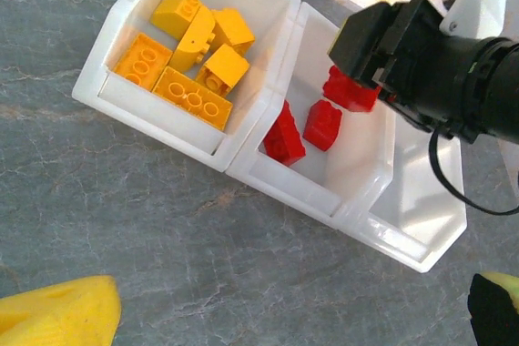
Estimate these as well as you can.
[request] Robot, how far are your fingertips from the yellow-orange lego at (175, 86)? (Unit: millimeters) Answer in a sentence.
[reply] The gap from the gripper tips to the yellow-orange lego at (175, 86) is around 243 millimeters.
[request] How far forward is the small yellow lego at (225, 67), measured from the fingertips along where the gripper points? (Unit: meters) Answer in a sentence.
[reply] The forward offset of the small yellow lego at (225, 67) from the gripper's fingertips along the gripper's axis is 0.253 meters.
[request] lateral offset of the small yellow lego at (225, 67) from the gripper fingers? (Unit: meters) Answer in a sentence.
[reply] The left/right displacement of the small yellow lego at (225, 67) relative to the tool tip is 0.060 meters to the left.
